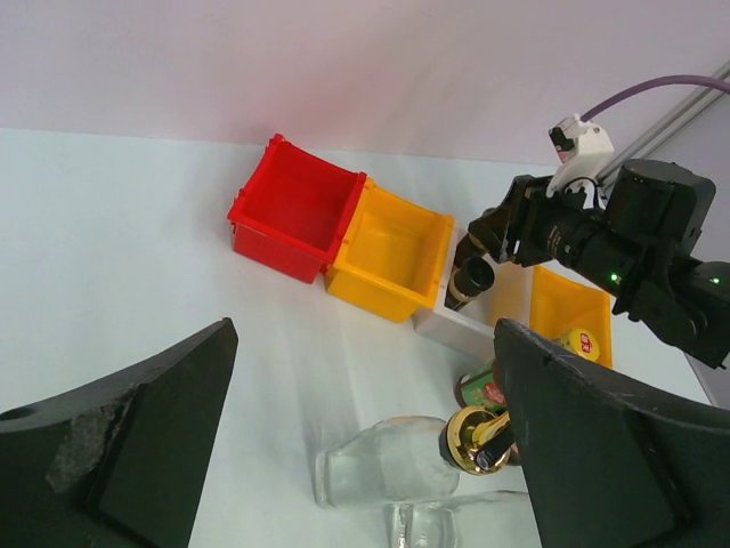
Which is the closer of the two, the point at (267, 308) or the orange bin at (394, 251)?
the point at (267, 308)
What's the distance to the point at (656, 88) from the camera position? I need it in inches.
27.9 inches
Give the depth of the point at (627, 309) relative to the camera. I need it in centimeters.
39.3 centimeters
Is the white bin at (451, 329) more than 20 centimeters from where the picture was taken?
yes
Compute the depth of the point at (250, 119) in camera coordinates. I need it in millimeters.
570 millimeters
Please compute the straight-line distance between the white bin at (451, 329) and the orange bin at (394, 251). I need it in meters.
0.141 meters
